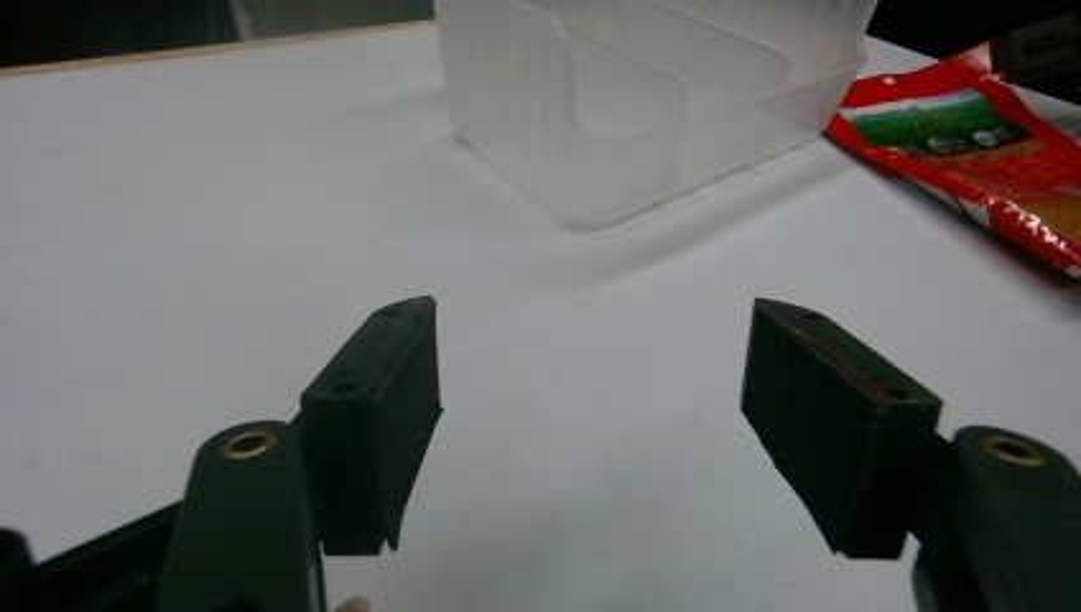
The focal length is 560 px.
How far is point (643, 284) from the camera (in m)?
0.244
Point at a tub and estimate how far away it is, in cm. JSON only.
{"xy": [651, 98], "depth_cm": 26.0}
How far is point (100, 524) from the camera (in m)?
0.154
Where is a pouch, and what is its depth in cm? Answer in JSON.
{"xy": [980, 141], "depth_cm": 35.8}
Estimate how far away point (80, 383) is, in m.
0.187
